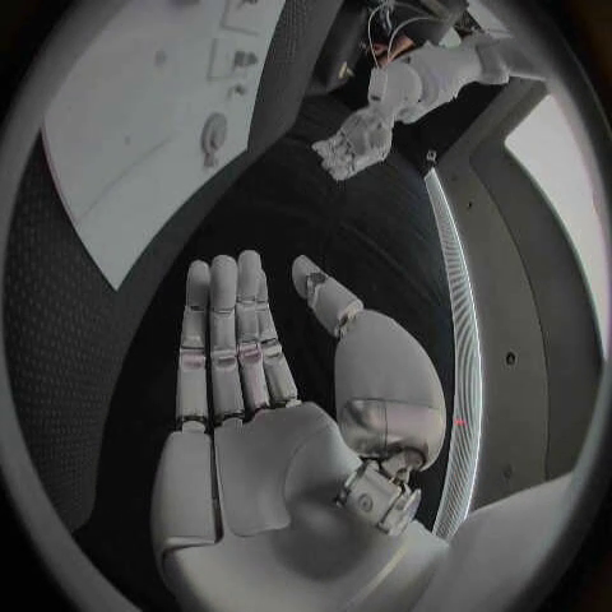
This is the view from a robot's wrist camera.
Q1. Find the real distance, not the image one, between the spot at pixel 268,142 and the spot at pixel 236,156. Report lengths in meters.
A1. 0.252

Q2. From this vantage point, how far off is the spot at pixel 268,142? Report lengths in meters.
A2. 0.495

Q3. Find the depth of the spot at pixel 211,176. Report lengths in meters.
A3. 0.275

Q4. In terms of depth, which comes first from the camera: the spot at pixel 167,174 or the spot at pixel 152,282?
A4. spot at pixel 167,174

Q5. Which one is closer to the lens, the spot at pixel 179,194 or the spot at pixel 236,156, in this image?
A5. spot at pixel 179,194

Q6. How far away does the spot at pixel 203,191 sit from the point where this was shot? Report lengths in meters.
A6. 0.289

